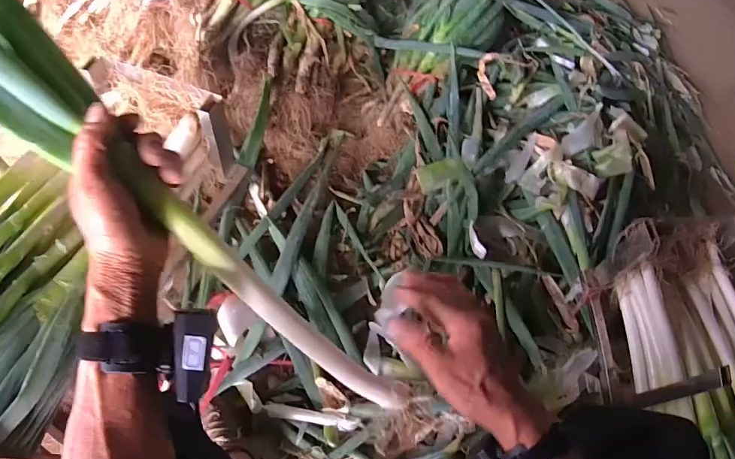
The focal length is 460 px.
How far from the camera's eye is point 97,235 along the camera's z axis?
27.9 cm

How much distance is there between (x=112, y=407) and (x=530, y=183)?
2.789 feet

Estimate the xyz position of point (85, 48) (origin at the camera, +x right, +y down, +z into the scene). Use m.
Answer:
(-0.796, -0.578, 1.115)

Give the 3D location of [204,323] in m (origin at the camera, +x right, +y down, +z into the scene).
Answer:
(-0.123, 0.071, 0.330)

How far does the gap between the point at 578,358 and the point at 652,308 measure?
165mm

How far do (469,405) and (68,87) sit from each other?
1.287 ft

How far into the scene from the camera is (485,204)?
0.930 meters

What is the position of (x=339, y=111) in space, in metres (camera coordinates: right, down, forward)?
(-0.057, -0.282, 1.076)

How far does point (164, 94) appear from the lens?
26.67 inches

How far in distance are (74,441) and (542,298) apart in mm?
817

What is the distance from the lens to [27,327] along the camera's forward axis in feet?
1.505

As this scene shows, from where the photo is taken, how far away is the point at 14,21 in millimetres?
252

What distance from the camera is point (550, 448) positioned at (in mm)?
314

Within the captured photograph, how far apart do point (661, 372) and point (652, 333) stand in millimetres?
65

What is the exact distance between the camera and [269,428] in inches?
29.04

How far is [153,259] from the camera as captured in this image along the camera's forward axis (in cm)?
30.9

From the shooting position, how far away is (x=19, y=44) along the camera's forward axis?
0.252m
